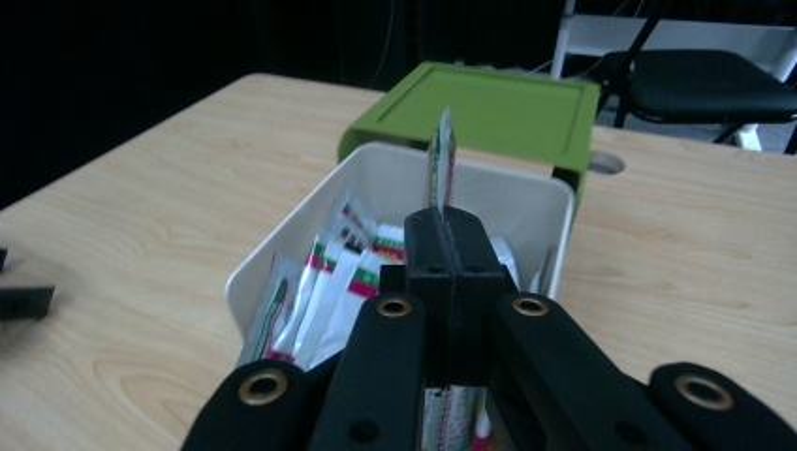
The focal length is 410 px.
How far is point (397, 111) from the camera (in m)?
0.28
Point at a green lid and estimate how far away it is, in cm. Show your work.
Location: (489, 104)
Opposite edges: (372, 107), (589, 140)
Span in the image = sqrt((589 - 372)**2 + (140 - 107)**2) = 219 px
Actual span ~ 13.6 cm
Depth = focal length * actual span / span in the image = 410 * 13.6 / 219 = 25.5 cm
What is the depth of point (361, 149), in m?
0.25
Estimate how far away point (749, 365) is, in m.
0.26
